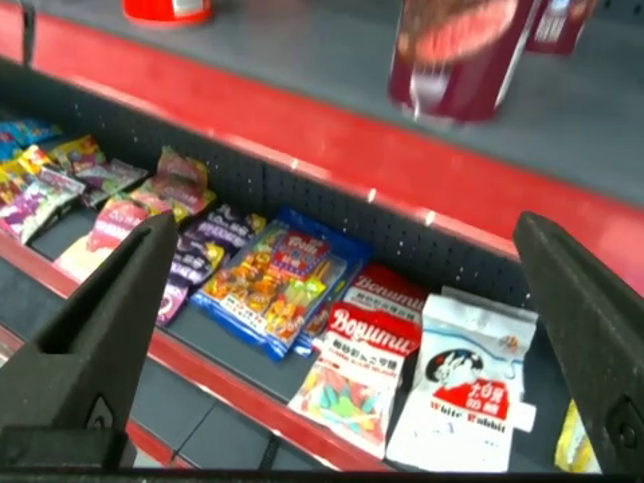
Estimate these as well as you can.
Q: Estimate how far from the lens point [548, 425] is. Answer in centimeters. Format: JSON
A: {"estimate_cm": 56.3}
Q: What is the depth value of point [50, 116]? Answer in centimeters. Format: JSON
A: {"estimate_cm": 99.7}
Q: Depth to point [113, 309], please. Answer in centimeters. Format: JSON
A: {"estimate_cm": 8.5}
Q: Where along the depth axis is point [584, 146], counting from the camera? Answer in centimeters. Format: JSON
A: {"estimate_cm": 23.4}
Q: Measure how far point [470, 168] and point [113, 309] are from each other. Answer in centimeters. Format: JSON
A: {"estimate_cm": 18.5}
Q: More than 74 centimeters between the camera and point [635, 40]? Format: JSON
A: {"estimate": false}
